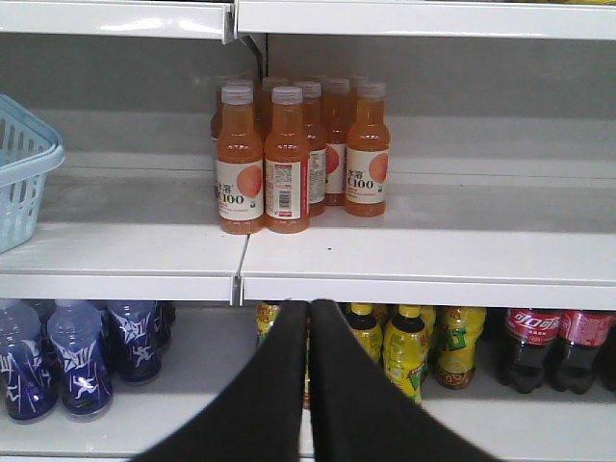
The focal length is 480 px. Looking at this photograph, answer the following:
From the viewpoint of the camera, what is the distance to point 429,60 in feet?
2.63

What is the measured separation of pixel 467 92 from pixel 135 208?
0.59 meters

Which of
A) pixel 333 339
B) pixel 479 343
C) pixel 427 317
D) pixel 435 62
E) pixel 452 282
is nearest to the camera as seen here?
pixel 333 339

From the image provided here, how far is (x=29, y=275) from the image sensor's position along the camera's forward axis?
56.3cm

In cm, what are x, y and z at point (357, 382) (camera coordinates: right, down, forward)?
(0.8, 2.7, 7.9)

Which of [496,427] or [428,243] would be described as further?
[496,427]

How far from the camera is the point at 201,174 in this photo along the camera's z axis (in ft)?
2.88

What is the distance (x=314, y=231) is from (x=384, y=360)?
225 millimetres

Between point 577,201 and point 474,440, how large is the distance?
426 millimetres

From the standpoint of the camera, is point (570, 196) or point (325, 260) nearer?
point (325, 260)

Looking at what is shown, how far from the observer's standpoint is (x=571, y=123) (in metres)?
0.84

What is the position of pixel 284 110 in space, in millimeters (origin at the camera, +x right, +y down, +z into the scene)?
(-29, -141, 622)

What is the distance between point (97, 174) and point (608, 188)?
934 mm

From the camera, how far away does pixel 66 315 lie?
681 mm

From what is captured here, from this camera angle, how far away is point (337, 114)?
2.368 ft

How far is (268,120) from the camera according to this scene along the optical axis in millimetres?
654

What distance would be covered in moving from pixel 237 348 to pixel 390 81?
1.850 feet

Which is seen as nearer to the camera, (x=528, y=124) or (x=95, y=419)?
(x=95, y=419)

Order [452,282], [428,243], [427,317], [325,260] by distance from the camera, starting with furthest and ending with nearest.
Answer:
1. [427,317]
2. [428,243]
3. [325,260]
4. [452,282]

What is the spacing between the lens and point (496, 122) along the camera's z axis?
84.2cm

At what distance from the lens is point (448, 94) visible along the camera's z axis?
2.709 feet

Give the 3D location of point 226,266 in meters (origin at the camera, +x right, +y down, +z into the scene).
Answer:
(-0.099, 0.060, 0.591)

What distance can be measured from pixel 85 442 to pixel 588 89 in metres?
0.98
